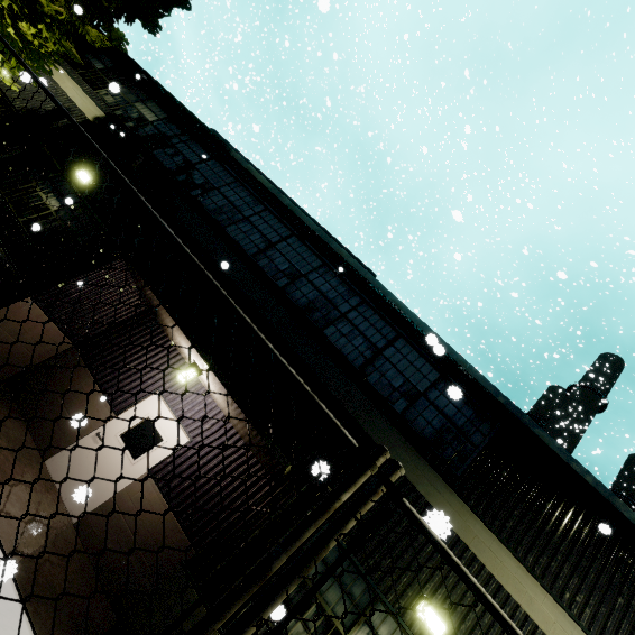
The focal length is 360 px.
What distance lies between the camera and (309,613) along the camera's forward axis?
17.4 ft

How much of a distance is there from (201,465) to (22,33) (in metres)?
10.3

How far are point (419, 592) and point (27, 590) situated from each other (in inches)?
210

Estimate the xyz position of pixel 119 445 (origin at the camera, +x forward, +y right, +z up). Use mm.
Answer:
(8049, -4316, -2808)

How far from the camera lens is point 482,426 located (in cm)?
713

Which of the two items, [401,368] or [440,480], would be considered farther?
[401,368]

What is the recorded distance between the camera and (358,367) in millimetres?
7574

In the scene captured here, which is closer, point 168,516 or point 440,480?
point 440,480

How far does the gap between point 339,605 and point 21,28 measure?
12750mm

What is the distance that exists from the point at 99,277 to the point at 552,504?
10256 mm

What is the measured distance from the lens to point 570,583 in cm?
567

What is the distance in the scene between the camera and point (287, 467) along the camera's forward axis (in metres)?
5.75

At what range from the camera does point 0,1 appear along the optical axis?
7509mm

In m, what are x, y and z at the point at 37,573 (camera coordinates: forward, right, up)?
(5.20, -3.90, -3.58)

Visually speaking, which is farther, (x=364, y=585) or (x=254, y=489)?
(x=254, y=489)

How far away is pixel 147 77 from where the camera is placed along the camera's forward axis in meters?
12.6

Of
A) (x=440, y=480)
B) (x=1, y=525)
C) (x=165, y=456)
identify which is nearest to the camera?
(x=1, y=525)

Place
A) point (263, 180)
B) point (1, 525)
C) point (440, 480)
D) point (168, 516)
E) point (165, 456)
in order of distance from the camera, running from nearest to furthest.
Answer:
1. point (1, 525)
2. point (440, 480)
3. point (168, 516)
4. point (165, 456)
5. point (263, 180)

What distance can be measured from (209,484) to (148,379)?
2931mm

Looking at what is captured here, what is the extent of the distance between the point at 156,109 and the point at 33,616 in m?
13.1

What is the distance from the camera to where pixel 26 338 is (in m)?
8.16

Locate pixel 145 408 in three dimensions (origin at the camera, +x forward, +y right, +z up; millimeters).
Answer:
(8539, -3994, -2127)

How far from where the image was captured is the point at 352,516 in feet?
4.39
